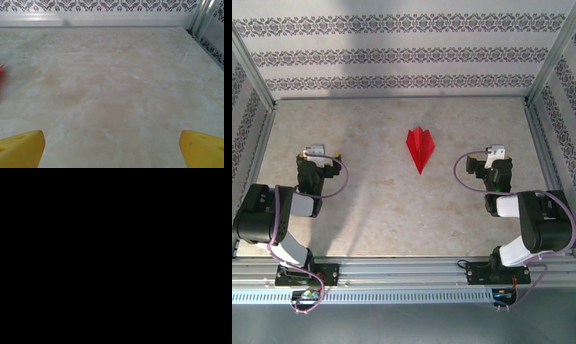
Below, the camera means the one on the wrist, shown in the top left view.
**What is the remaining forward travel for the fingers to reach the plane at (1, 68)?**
That'd be 17.0 cm.

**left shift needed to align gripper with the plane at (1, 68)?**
Yes

